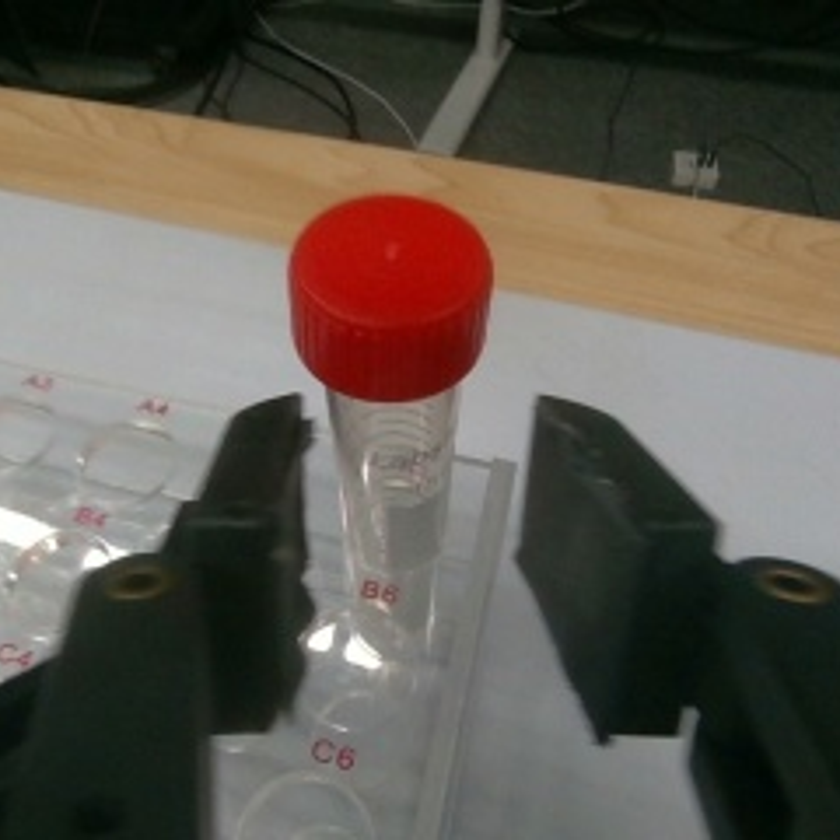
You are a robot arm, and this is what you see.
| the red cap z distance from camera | 3.0 inches |
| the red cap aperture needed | 0.8 inches |
